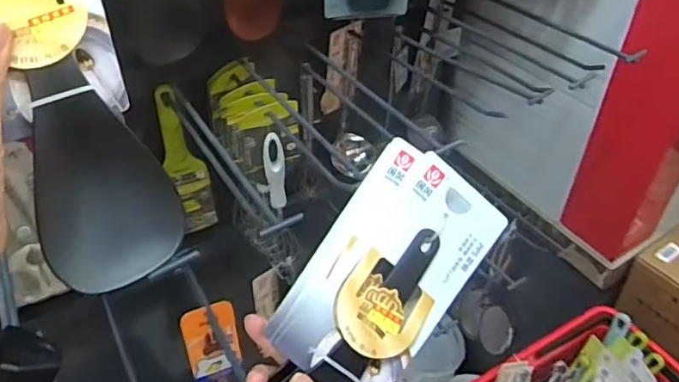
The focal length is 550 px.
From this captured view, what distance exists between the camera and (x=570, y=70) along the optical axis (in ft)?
2.568

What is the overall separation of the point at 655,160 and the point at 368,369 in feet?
2.175

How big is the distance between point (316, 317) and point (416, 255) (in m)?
0.074

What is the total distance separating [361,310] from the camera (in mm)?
349

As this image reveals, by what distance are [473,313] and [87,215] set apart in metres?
0.972

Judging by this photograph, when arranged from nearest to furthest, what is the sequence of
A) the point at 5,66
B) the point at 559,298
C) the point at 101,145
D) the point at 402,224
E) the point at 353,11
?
the point at 5,66 < the point at 101,145 < the point at 402,224 < the point at 353,11 < the point at 559,298

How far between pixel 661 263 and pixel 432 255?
0.726 m

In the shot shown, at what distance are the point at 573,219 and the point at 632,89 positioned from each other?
0.256m

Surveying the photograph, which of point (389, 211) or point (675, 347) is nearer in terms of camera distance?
point (389, 211)

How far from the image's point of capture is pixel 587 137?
34.07 inches

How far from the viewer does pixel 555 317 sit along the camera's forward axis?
107.8 centimetres

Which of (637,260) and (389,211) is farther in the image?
(637,260)

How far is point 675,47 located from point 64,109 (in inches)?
28.95

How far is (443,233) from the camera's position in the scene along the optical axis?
372 millimetres

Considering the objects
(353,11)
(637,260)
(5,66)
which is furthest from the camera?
(637,260)

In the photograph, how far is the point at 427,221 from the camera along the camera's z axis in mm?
367

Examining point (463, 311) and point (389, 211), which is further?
point (463, 311)

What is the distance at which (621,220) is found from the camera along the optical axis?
90.3 centimetres

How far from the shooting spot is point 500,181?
1051 mm

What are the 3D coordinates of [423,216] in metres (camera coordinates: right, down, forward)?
(0.054, 0.015, 0.366)

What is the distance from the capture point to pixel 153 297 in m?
1.202

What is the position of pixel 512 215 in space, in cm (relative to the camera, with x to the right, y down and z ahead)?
(29.0, 3.6, 96.0)

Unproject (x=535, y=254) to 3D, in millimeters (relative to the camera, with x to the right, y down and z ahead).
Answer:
(353, 109, 1041)
